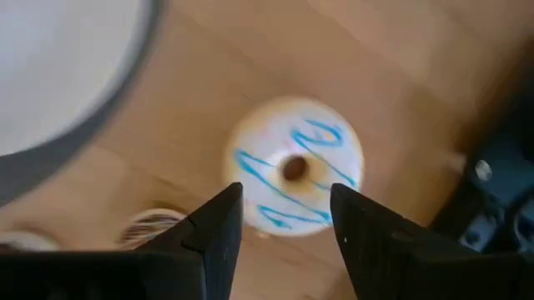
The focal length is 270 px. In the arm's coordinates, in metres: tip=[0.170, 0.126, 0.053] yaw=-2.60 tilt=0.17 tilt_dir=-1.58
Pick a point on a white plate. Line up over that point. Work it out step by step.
White plate: at (57, 67)
Spot straight below the gripper: (275, 161)
Gap right in the picture: about -0.115 m
Gap up in the picture: about 0.054 m
Picture right, in the arm's axes = (cos(yaw), sin(yaw)) = (cos(-2.60), sin(-2.60)) = (-0.857, -0.516)
Picture up, in the arm's axes = (-sin(yaw), cos(yaw)) = (0.516, -0.857)
Move = gap right * picture right + gap up * picture up = -0.115 * (-0.857, -0.516) + 0.054 * (0.516, -0.857) = (0.126, 0.013) m
New position = tip + move = (0.170, 0.126) + (0.126, 0.013) = (0.296, 0.139) m
Length of the move = sqrt(0.126^2 + 0.013^2) = 0.127 m
Lined up before moving (within 0.02 m)? 0.127 >= 0.02, so no
